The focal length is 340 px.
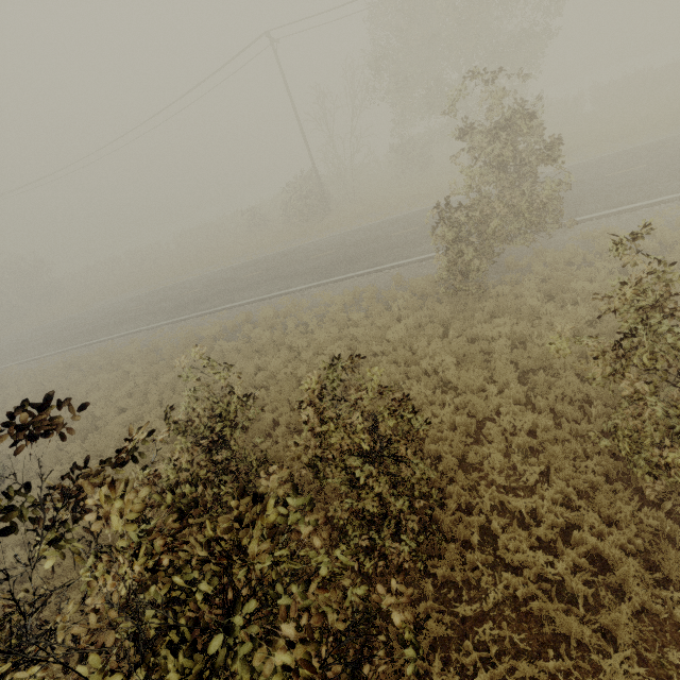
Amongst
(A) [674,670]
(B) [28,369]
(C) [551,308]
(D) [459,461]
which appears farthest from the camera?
(B) [28,369]

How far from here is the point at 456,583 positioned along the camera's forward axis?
19.0 ft

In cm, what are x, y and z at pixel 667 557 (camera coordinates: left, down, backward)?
(-469, 311, -487)

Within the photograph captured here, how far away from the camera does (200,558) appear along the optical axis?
7.11 feet

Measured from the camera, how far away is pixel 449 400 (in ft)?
29.0

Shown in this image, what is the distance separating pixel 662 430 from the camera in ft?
16.2

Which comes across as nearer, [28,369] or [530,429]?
[530,429]

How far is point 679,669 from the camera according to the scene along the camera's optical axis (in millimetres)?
4297

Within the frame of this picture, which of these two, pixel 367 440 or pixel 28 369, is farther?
pixel 28 369

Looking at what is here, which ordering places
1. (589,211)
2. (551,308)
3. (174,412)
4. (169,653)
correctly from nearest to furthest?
(169,653), (551,308), (174,412), (589,211)

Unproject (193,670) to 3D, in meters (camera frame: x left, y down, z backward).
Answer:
(0.95, 2.16, -2.22)

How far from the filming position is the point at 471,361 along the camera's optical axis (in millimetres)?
9500

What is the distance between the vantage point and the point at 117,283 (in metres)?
34.7

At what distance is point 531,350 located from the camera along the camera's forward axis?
9.10m

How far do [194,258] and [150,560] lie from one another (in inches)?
1292

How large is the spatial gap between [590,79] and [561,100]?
1999cm

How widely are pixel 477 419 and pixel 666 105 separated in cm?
2540

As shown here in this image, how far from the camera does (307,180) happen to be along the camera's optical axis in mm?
29953

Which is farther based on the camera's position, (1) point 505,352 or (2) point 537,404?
(1) point 505,352

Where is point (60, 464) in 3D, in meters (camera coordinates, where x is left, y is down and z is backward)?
(10.00, 4.46, -12.15)

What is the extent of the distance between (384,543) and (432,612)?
143 cm
